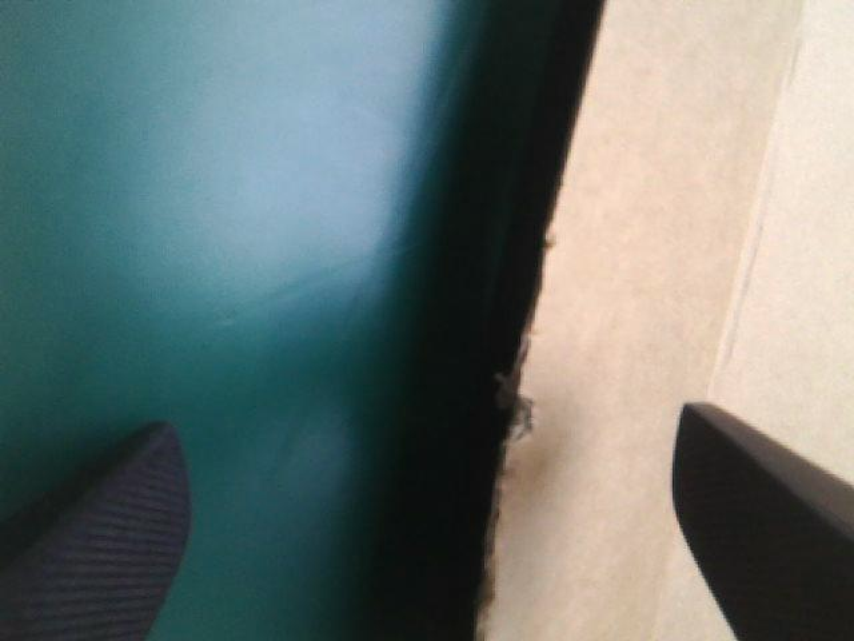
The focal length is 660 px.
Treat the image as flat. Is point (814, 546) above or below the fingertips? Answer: In the image, point (814, 546) is below the fingertips.
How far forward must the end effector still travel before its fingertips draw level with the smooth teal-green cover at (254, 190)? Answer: That'd be 2.7 centimeters.
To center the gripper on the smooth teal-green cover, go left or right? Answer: The answer is left.
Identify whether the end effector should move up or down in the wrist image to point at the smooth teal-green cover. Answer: Up, in its own frame.
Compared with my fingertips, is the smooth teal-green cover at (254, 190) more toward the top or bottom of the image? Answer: The smooth teal-green cover at (254, 190) is closer to the top edge than the fingertips.
